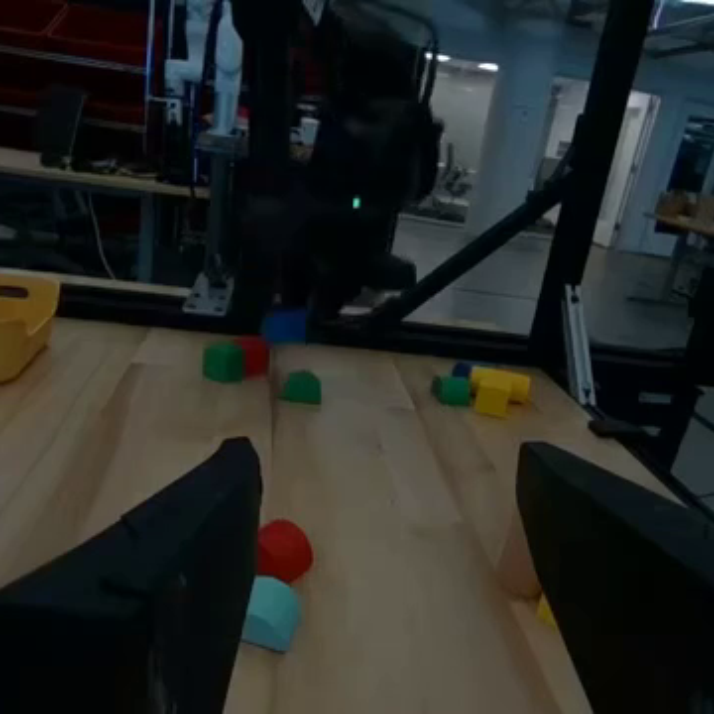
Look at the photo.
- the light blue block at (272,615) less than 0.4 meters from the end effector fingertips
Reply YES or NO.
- YES
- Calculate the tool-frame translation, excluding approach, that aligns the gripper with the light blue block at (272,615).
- left: 0.045 meters, then down: 0.168 meters
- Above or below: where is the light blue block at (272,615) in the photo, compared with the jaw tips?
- below
